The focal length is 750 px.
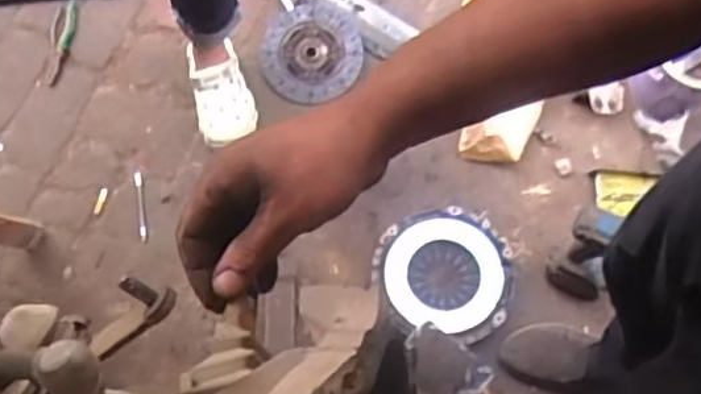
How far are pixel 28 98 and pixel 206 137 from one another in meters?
0.364

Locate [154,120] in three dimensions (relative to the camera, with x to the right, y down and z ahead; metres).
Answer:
(-0.376, -0.147, 1.452)

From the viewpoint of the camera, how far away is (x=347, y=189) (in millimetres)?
439

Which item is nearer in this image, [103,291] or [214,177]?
[214,177]

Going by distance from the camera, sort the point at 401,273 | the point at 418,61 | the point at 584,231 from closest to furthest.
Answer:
the point at 418,61
the point at 584,231
the point at 401,273

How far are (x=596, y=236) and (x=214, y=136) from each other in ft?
2.289

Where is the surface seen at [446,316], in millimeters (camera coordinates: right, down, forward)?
(170, 213, 1337)

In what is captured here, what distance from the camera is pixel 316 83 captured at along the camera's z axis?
1.497 m

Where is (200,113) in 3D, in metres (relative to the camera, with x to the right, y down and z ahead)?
(-0.274, -0.152, 1.383)

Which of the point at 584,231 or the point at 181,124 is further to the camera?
the point at 181,124

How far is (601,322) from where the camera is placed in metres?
1.334

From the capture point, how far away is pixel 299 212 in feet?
1.427

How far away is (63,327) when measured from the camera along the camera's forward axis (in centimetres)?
40.5

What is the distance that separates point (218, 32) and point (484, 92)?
39.60 inches

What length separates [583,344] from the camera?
4.339ft

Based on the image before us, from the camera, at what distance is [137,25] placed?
1.526 metres

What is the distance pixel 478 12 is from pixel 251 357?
0.772 ft

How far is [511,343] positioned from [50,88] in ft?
3.280

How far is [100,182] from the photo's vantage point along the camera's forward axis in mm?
1426

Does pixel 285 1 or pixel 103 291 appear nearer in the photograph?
pixel 103 291

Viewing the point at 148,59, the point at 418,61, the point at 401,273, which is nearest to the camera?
the point at 418,61

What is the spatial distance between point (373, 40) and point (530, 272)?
1.823 ft

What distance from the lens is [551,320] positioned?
1.347 metres
